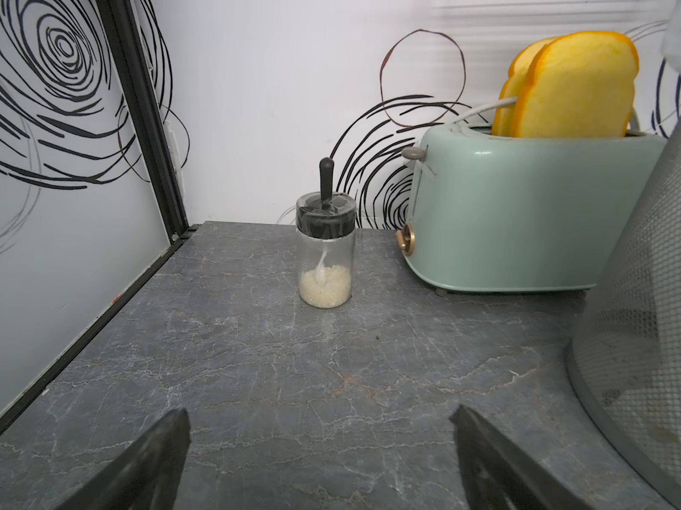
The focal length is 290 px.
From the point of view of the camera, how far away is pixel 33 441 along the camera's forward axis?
193 mm

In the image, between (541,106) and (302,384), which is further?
(541,106)

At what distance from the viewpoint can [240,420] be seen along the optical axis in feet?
0.71

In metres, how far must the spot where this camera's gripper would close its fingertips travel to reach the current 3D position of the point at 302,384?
0.16

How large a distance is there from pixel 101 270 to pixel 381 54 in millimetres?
478

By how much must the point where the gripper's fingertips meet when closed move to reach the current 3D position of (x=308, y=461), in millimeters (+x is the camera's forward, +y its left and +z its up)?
(104, 16, -85)

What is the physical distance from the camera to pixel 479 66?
42.0 centimetres

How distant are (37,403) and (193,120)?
397mm

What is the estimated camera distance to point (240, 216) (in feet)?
1.73

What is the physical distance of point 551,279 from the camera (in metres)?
0.32

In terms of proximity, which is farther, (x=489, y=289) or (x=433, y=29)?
(x=433, y=29)

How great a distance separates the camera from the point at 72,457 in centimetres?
18.7

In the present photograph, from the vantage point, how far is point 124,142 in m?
0.39

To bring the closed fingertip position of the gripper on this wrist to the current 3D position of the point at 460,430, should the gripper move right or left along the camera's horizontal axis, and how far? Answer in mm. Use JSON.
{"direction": "right", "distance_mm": 45}

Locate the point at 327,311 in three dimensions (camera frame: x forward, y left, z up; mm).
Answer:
(322, 16, -60)

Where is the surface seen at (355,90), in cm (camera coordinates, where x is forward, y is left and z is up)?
(43.3, -2.1, 23.2)

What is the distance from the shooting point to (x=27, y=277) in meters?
0.27

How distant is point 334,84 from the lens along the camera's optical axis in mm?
429

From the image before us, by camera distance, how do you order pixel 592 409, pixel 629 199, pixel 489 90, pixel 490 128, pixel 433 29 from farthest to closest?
pixel 489 90, pixel 433 29, pixel 490 128, pixel 629 199, pixel 592 409

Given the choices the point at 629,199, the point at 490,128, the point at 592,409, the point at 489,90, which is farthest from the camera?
the point at 489,90

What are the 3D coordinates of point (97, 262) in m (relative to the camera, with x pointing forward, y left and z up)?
(0.353, 0.324, -0.009)

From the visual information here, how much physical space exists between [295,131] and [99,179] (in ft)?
0.93

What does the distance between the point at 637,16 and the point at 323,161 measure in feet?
1.48

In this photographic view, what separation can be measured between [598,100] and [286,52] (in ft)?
1.20

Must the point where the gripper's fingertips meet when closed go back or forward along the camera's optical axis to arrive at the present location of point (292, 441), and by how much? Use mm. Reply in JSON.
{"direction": "forward", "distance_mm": 114}

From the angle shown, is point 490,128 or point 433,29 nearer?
point 490,128

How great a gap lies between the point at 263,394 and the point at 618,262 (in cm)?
29.3
